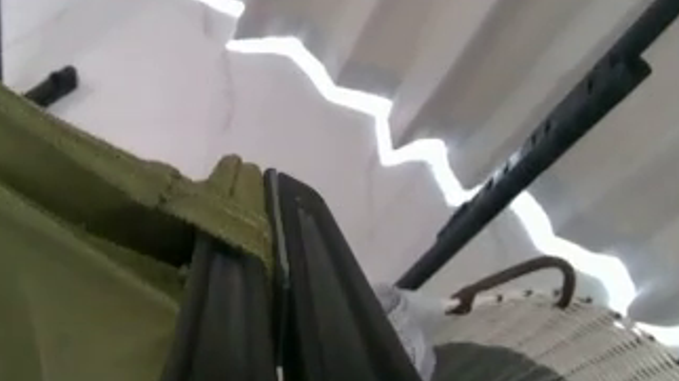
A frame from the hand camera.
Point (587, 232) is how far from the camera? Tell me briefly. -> Measured from the camera, point (587, 232) is 58 in away.
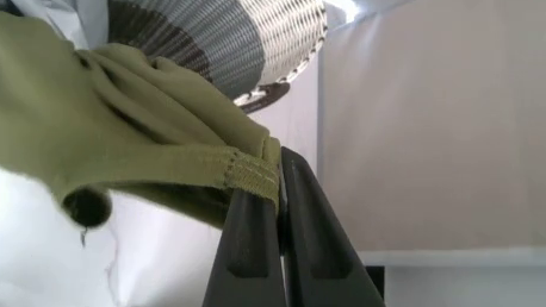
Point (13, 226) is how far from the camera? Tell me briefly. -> Measured from the camera, point (13, 226) is 27 in away.
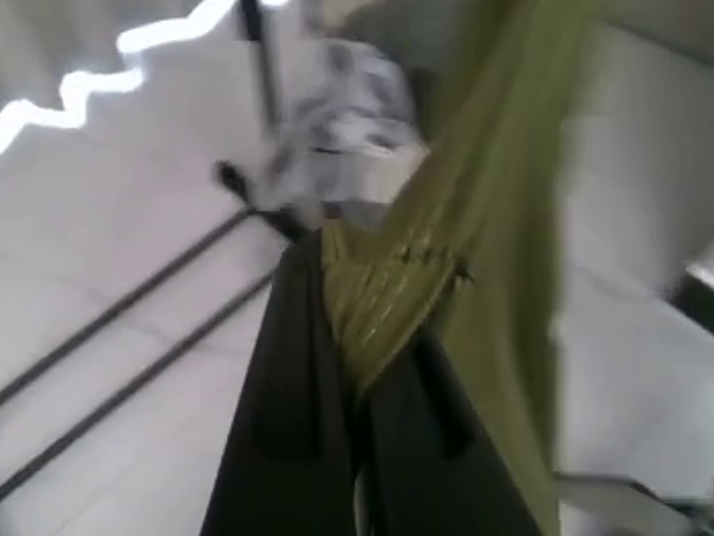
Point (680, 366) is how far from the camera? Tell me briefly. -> Measured from the camera, point (680, 366) is 44 in away.
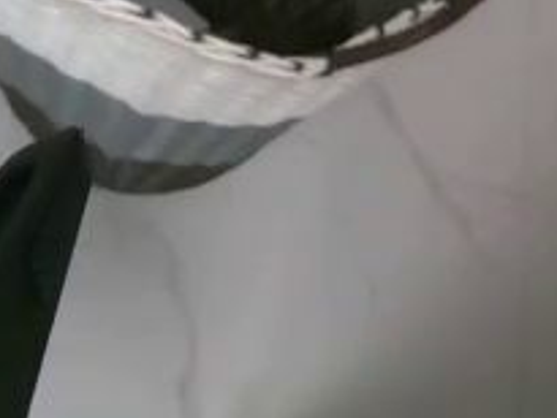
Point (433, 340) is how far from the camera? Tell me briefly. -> Measured from the camera, point (433, 340) is 44 in away.
